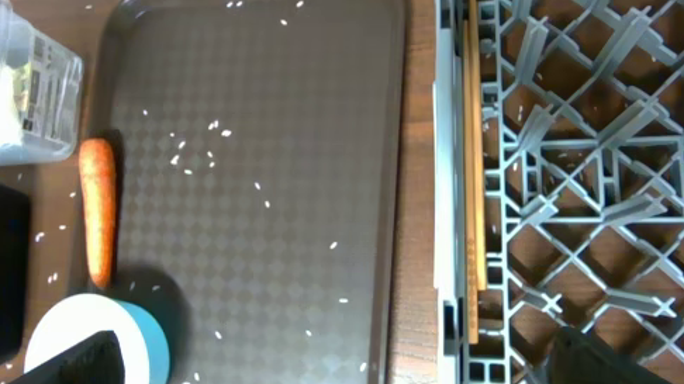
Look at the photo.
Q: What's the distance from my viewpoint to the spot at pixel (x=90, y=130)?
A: 0.446m.
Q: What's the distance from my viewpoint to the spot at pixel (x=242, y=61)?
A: 0.417m.
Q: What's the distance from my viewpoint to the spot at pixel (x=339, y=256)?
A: 0.365m.
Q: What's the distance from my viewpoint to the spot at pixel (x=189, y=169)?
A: 0.412m.
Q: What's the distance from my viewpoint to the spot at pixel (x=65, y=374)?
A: 0.075m.
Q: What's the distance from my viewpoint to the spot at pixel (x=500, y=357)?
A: 0.312m.
